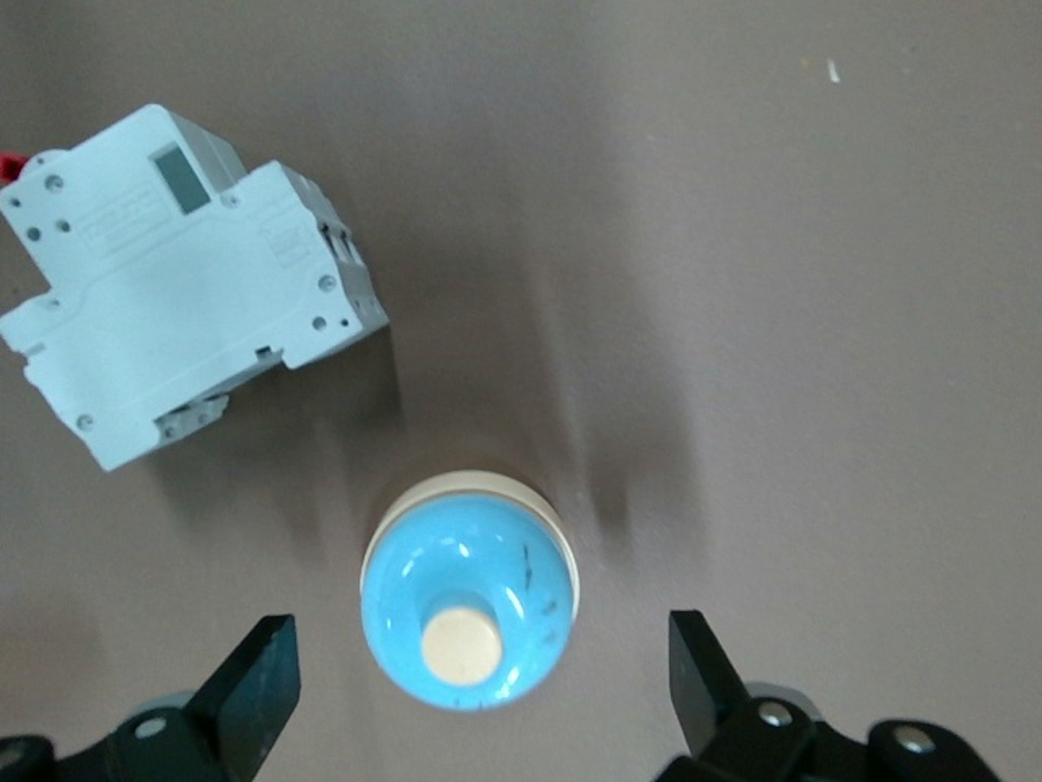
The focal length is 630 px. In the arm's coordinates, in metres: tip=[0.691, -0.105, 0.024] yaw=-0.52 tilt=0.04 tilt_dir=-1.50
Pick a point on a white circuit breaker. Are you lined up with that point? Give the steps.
White circuit breaker: at (197, 272)
Going straight down, the gripper lands at: (483, 623)
Error right in the picture ≈ -0.063 m
Error up in the picture ≈ 0.090 m
Picture right, in the arm's axes = (cos(yaw), sin(yaw)) = (cos(-0.52), sin(-0.52)) = (0.868, -0.497)
Picture up, in the arm's axes = (-sin(yaw), cos(yaw)) = (0.497, 0.868)
Move = error right * picture right + error up * picture up = -0.063 * (0.868, -0.497) + 0.090 * (0.497, 0.868) = (-0.010, 0.109) m
New position = tip + move = (0.691, -0.105) + (-0.010, 0.109) = (0.681, 0.004) m
Distance to move = sqrt((-0.010)^2 + 0.109^2) = 0.109 m
Lined up (within 0.02 m)? 0.109 >= 0.02, so no
